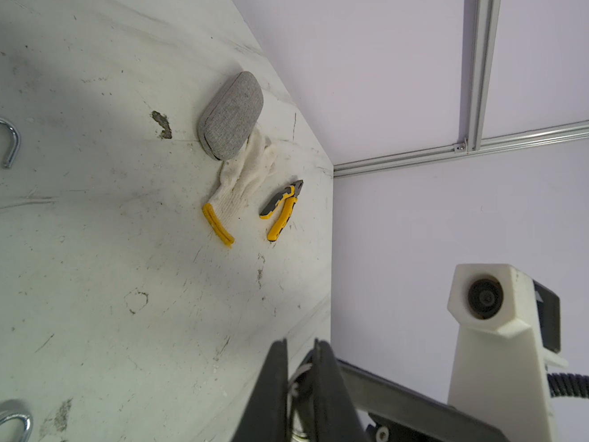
Would cropping away the left half of the photo leave the padlock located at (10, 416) in it? Return JSON. -> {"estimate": "no"}
Could the gripper sweep through the whole right half of the photo and hit the padlock? Return JSON. -> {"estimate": "no"}
Imagine walking toward the camera from a point far beyond both objects along its line of sight. Which would you reach first, the padlock or the white glove? Return JSON. -> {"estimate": "the white glove"}
If a lamp at the camera lit two equally pale objects, which would get more light, the padlock or the white glove? Return JSON. -> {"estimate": "the padlock"}
In pixel coordinates with the origin at the top-left and y increasing downward, which has the larger y value: the padlock or the grey pouch? Return JSON. -> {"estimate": "the padlock"}
